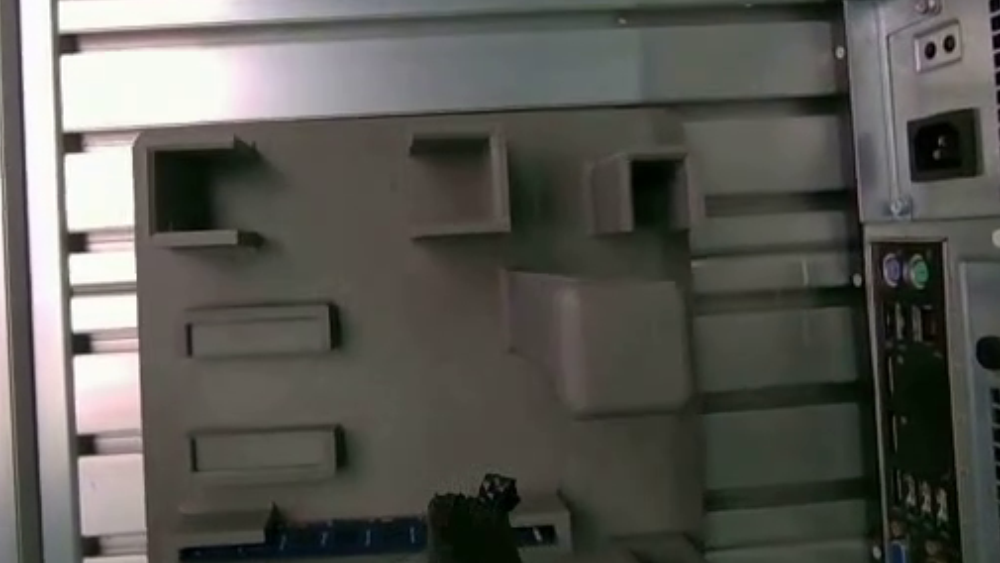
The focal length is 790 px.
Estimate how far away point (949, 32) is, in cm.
27.8
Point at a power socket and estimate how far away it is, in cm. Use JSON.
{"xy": [941, 145], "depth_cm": 28.3}
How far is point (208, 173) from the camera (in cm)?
30.4
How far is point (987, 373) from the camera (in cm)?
25.0
